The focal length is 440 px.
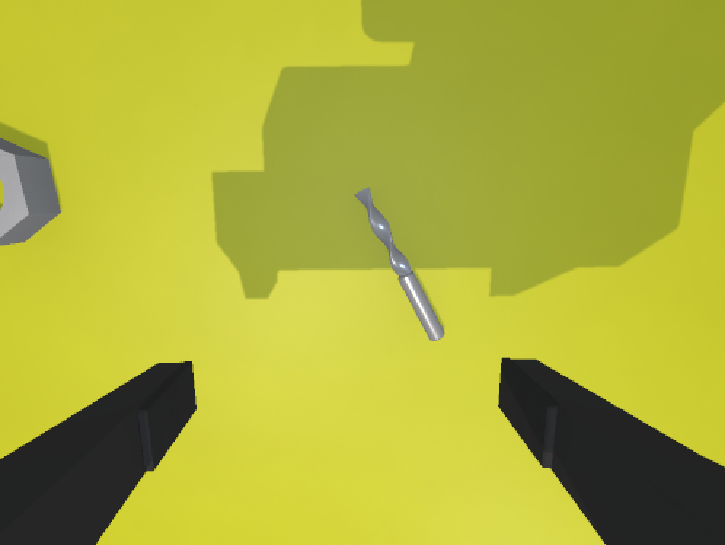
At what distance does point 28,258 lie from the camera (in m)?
0.19

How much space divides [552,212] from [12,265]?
23.9cm

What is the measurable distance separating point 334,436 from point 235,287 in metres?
0.09

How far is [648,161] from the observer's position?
0.640 feet

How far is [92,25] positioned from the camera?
177mm

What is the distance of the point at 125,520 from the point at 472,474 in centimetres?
17.7

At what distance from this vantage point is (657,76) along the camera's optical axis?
19.0 centimetres

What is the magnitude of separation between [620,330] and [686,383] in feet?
0.14

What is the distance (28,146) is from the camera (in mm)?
184

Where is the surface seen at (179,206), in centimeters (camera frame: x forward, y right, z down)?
(19.0, -7.9, -2.8)

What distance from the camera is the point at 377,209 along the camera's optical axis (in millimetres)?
194

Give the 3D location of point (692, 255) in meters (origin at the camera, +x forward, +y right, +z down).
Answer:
(0.203, 0.145, -0.007)

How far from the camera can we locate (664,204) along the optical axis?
0.20 meters

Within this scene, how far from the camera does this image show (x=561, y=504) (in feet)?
0.73

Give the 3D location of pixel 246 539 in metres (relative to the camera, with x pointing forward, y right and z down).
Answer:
(0.219, -0.060, 0.138)

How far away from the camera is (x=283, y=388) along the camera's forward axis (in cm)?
20.6
